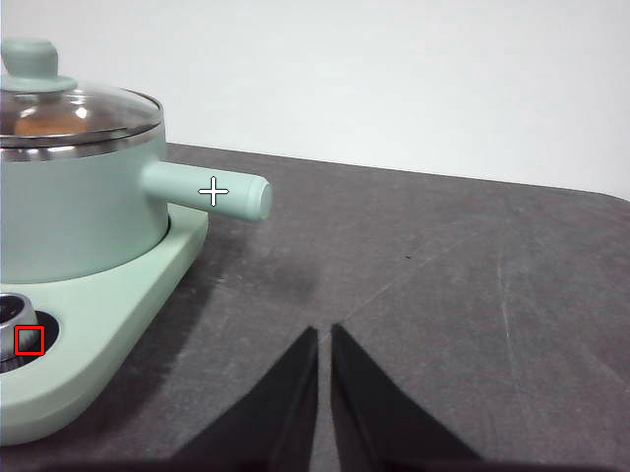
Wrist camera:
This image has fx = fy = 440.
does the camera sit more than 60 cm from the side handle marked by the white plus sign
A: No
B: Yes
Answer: A
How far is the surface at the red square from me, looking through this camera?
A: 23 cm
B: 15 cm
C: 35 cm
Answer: A
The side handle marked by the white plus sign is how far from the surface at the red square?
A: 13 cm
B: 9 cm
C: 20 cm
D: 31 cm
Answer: A
